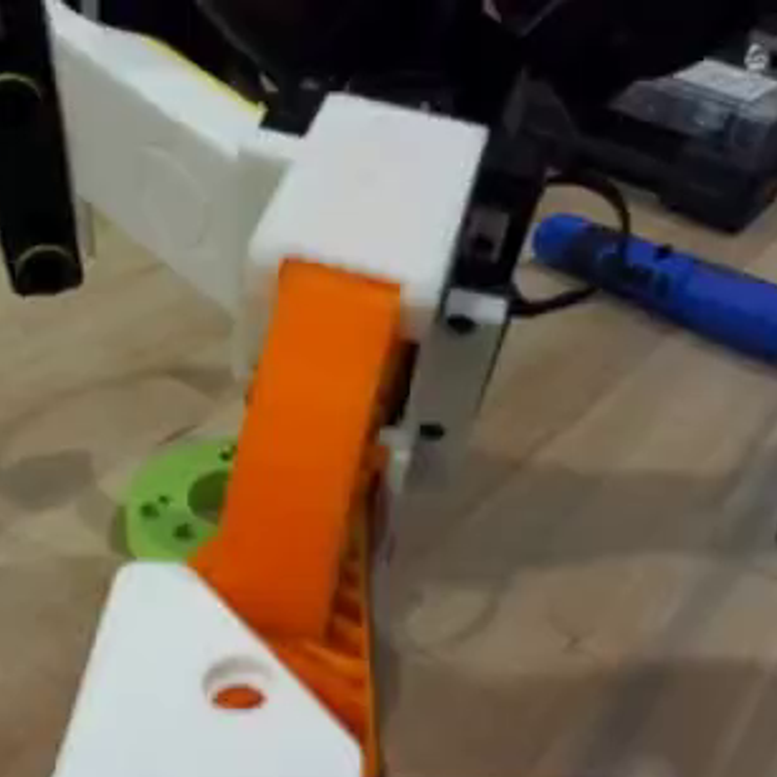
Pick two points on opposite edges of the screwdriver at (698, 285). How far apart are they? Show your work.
Real size: about 4.1 cm
Endpoints: (685, 324), (706, 264)
Size in the image = sqrt((706 - 685)^2 + (324 - 264)^2) = 64 px
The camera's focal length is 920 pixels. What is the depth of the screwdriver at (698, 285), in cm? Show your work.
Distance from the camera = focal length * real size / size in the image = 920 * 4.1 / 64 = 58.9 cm
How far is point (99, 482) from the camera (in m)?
0.42
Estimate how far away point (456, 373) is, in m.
0.23
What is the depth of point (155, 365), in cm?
50.0
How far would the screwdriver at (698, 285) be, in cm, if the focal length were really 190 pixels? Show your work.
Distance from the camera = focal length * real size / size in the image = 190 * 4.1 / 64 = 12.2 cm
